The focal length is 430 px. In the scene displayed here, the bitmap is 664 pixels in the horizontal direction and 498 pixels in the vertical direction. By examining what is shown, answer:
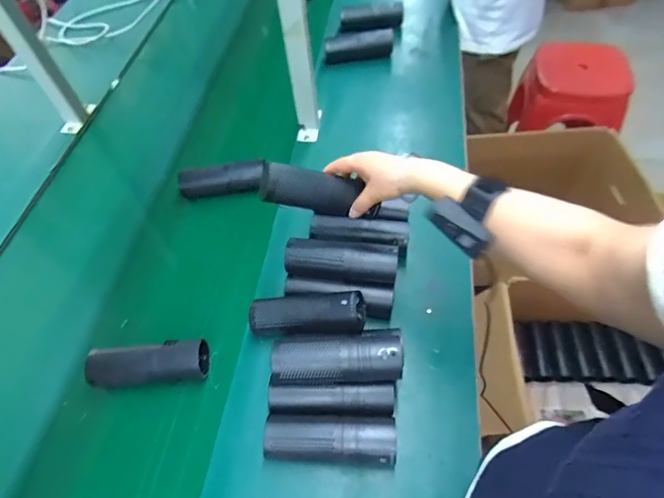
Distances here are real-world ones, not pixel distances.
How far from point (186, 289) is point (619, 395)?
3.905 ft

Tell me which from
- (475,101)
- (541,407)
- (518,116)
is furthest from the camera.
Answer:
(518,116)

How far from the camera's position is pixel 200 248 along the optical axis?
0.98 meters

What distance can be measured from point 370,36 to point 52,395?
104.3 cm

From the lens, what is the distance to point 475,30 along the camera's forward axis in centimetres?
113.5

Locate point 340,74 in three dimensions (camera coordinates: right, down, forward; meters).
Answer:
(0.020, -0.421, 1.028)

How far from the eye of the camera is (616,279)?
331 mm

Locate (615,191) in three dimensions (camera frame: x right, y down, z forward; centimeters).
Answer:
(90.1, -18.3, 135.3)

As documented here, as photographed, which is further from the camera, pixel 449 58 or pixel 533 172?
pixel 533 172

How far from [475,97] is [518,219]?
99.6 centimetres

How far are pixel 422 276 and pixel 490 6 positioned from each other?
0.80 metres

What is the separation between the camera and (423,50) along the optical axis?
1068 millimetres

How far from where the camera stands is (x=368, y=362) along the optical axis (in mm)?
528

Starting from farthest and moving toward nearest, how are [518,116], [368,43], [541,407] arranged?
[518,116] > [541,407] > [368,43]

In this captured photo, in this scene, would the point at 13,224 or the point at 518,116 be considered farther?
the point at 518,116

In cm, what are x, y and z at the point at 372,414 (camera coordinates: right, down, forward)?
(5.2, 21.3, 54.7)

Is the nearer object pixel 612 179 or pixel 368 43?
pixel 368 43

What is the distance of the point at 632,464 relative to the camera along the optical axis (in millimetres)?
195

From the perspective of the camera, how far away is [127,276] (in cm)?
96.5

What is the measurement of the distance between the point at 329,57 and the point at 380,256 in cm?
68.2

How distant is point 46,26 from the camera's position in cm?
123.2

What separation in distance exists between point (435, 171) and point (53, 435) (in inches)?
25.52

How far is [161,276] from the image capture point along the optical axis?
97.8 cm
